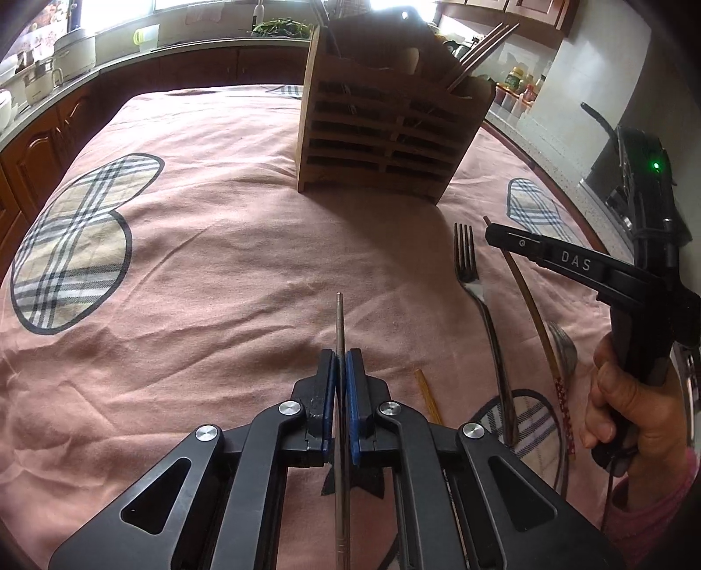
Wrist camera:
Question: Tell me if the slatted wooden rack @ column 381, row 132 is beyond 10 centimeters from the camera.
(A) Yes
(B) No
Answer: (A)

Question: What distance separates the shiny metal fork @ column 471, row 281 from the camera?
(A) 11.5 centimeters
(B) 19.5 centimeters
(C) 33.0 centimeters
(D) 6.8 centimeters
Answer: (B)

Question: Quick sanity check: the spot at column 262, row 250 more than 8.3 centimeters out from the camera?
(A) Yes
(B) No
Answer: (A)

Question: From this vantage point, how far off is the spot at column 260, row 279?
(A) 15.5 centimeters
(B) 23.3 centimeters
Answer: (A)

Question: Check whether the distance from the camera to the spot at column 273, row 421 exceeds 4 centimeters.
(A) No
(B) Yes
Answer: (B)

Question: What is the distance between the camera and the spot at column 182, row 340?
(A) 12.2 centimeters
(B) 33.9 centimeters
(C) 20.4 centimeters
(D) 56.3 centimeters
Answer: (A)

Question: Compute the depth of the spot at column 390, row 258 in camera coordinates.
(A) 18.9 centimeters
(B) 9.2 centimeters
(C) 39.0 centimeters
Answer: (A)

